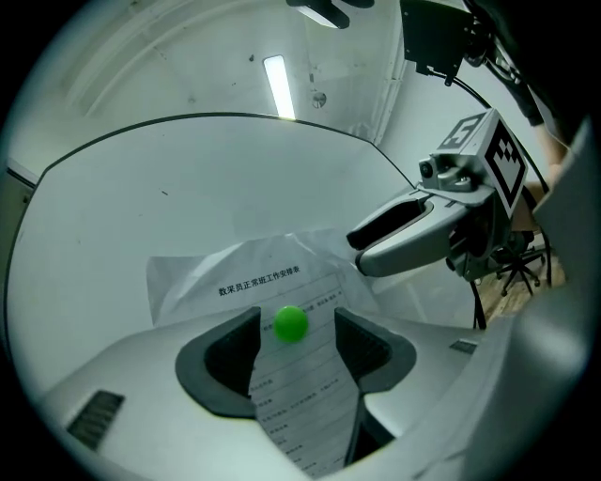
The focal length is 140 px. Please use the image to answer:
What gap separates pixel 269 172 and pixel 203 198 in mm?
104

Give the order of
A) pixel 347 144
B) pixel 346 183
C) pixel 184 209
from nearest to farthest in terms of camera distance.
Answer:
pixel 184 209 → pixel 346 183 → pixel 347 144

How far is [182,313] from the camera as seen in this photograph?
3.38 inches

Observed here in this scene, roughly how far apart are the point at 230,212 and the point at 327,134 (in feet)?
1.387

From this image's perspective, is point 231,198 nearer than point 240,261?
No

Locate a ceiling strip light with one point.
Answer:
(276, 85)

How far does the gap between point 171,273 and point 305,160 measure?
271 millimetres

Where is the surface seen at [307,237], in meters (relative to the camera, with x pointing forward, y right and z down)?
(0.165, 0.009, -0.002)

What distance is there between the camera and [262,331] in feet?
0.337

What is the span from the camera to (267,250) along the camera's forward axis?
0.139 m

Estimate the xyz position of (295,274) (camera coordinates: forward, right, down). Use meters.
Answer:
(0.137, -0.005, 0.035)

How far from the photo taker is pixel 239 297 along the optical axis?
110 millimetres

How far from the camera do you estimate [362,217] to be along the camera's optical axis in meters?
0.226

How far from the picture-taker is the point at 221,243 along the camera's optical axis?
0.413 ft

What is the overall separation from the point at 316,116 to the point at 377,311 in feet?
9.409

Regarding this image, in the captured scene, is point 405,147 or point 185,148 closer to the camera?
point 185,148

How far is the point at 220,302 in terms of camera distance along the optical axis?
101 millimetres

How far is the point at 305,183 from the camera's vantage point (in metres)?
0.216
